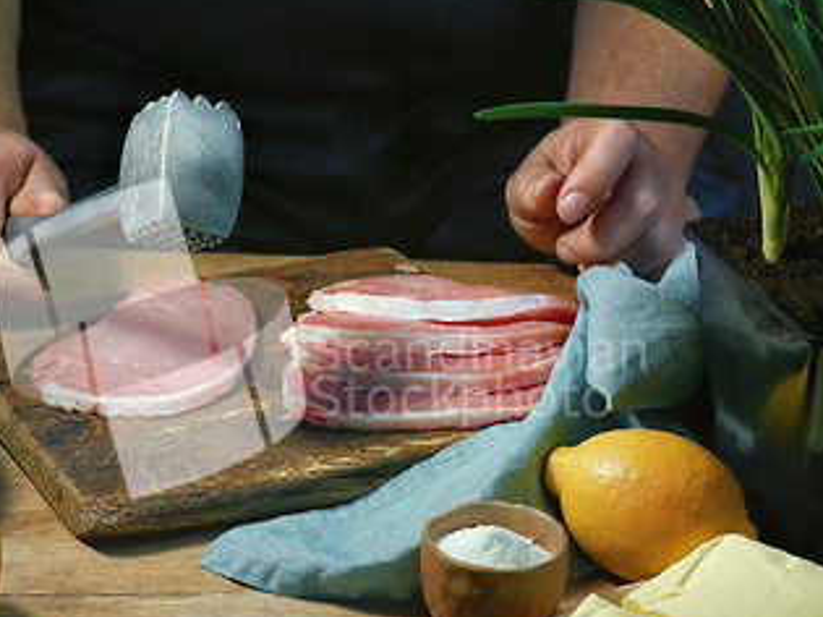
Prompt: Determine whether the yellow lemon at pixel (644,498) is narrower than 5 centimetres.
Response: Nope.

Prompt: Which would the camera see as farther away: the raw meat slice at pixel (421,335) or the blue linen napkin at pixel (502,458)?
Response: raw meat slice

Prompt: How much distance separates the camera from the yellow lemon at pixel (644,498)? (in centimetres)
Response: 67.8

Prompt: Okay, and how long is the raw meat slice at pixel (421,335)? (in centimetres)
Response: 16.2

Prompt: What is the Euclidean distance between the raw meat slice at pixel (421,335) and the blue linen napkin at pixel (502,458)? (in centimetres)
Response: 15.6

